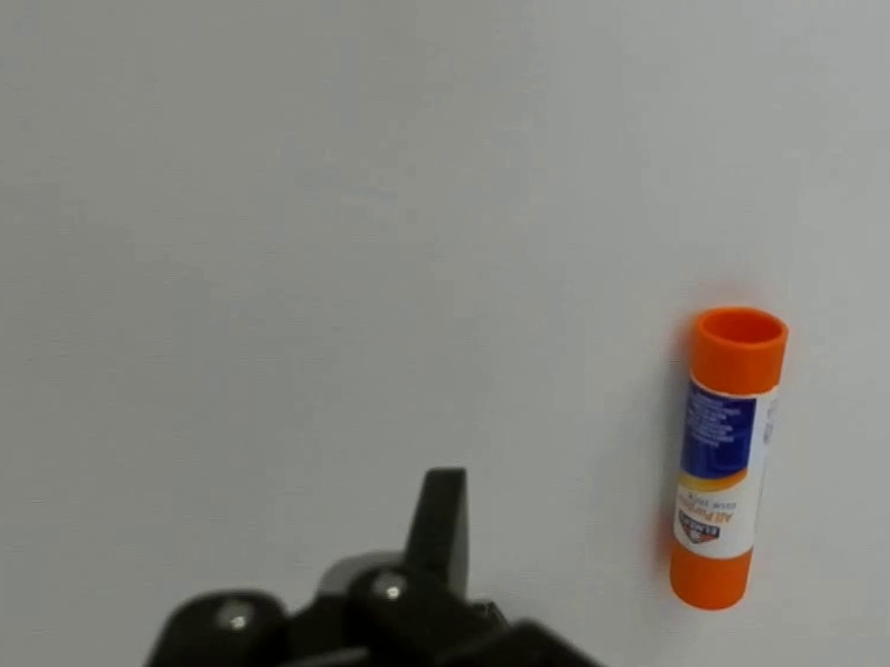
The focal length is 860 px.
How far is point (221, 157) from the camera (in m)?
0.225
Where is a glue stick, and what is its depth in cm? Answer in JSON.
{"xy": [740, 339], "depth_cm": 26.2}
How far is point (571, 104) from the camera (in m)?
0.229
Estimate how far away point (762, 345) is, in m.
0.242
